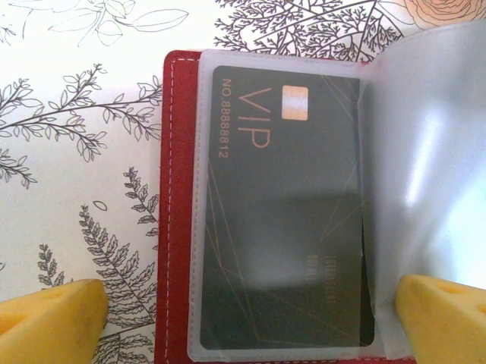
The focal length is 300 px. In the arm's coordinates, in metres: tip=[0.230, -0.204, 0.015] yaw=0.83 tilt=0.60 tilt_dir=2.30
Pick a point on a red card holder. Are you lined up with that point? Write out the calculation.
Red card holder: pixel (181, 64)
Spot straight below the gripper: (251, 290)
Error right in the image ≈ -0.022 m
Error up in the image ≈ 0.073 m
Image right, in the arm's axes = (cos(yaw), sin(yaw)) = (cos(0.83), sin(0.83)) = (0.675, 0.738)
Image up, in the arm's axes = (-sin(yaw), cos(yaw)) = (-0.738, 0.675)
Move = error right × image right + error up × image up = -0.022 × (0.675, 0.738) + 0.073 × (-0.738, 0.675) = (-0.069, 0.033) m
Target = tip + move = (0.230, -0.204) + (-0.069, 0.033) = (0.161, -0.171) m
Distance to move = √((-0.069)² + 0.033²) = 0.076 m
Lined up (within 0.02 m)? 0.076 ≥ 0.02, so no
